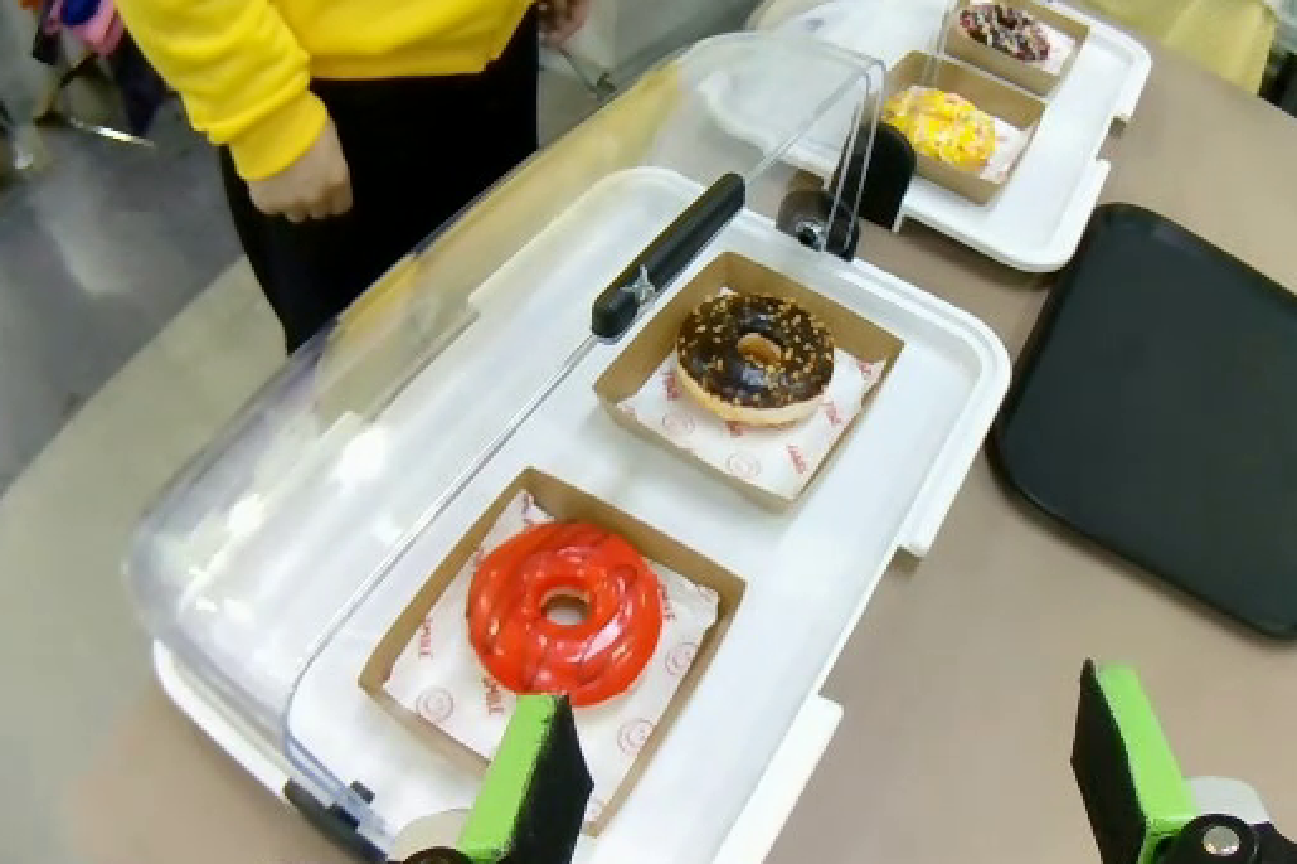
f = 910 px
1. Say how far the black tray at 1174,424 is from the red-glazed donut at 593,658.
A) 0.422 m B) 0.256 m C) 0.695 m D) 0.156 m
A
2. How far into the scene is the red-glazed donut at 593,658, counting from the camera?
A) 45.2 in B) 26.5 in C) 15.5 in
C
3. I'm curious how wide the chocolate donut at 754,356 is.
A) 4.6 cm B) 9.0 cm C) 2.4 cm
B
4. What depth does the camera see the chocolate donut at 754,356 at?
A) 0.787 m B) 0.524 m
B
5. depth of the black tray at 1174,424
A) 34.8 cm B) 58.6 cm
B
